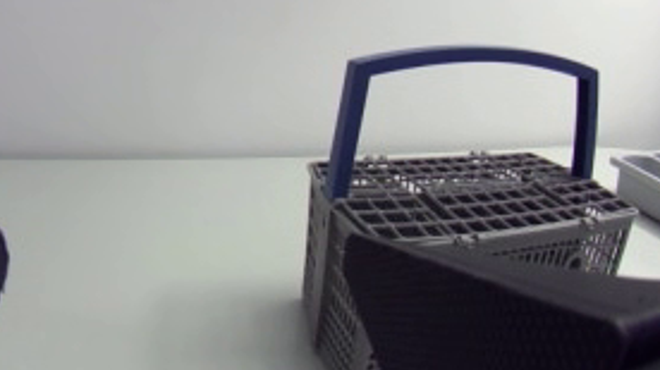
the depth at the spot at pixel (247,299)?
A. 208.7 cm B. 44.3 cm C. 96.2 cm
B
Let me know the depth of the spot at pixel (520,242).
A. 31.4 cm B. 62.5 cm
A
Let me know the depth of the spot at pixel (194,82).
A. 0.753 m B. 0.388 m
A
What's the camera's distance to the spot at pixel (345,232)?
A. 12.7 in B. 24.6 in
A
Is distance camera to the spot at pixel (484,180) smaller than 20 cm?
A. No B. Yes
A
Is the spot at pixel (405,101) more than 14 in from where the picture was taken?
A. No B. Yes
B
